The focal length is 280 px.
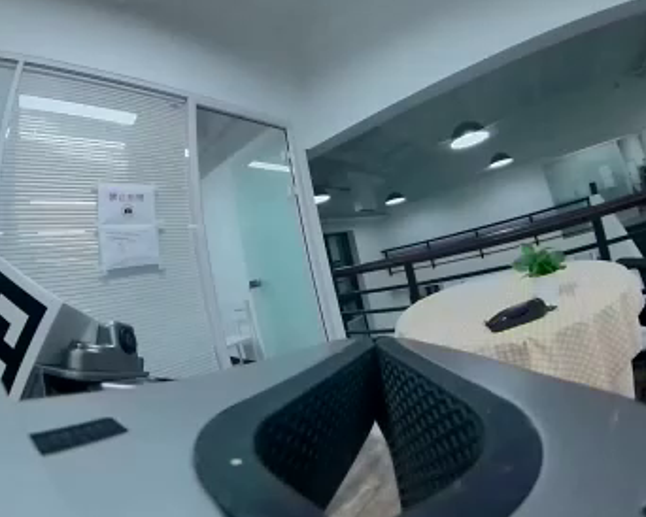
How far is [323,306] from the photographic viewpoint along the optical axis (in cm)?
243.0

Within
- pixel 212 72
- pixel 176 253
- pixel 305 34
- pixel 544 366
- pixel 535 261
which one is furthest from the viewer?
pixel 305 34

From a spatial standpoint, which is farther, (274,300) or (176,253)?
(274,300)

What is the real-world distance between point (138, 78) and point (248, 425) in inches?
84.89

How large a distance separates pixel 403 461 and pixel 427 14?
8.503 feet

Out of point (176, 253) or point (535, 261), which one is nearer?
point (535, 261)

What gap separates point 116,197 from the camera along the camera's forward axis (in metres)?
1.41

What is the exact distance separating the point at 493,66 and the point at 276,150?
1965 mm

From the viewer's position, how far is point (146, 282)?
150.3 centimetres

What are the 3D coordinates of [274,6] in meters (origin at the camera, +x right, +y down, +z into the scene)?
(-0.583, -2.390, 2.124)

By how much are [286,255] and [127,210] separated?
4.466 feet

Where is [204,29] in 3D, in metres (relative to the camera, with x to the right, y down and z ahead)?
(-1.067, -1.806, 1.842)

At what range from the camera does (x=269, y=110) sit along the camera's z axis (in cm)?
229.9

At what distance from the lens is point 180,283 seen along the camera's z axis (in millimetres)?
1643

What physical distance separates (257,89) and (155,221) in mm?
1463

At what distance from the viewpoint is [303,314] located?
2497mm

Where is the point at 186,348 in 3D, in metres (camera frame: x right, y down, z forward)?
(-0.783, 0.525, 1.618)

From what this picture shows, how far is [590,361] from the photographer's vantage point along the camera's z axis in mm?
586

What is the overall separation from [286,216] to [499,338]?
2072 mm

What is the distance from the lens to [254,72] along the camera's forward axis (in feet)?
7.22

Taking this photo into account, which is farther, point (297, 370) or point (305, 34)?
point (305, 34)

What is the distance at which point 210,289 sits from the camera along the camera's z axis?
69.34 inches

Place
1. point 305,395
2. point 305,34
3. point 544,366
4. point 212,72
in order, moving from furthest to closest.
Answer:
1. point 305,34
2. point 212,72
3. point 544,366
4. point 305,395
